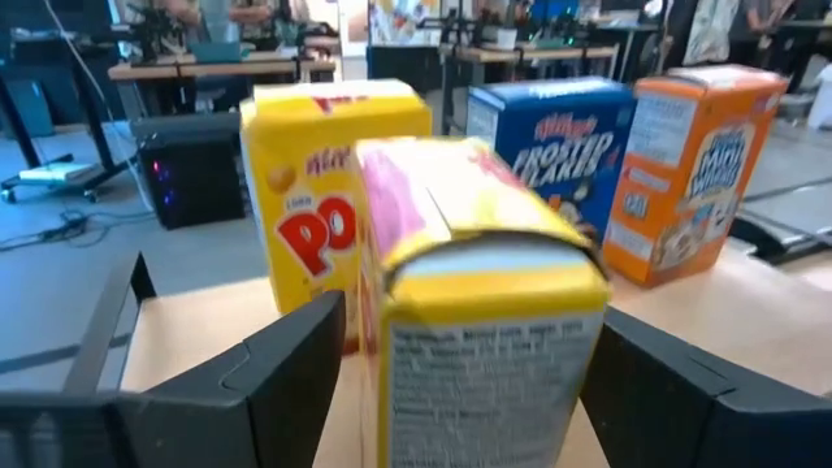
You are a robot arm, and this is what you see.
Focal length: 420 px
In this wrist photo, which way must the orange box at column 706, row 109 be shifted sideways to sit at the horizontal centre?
left
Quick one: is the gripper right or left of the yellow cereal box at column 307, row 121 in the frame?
right
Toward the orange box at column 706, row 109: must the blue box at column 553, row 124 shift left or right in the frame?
right
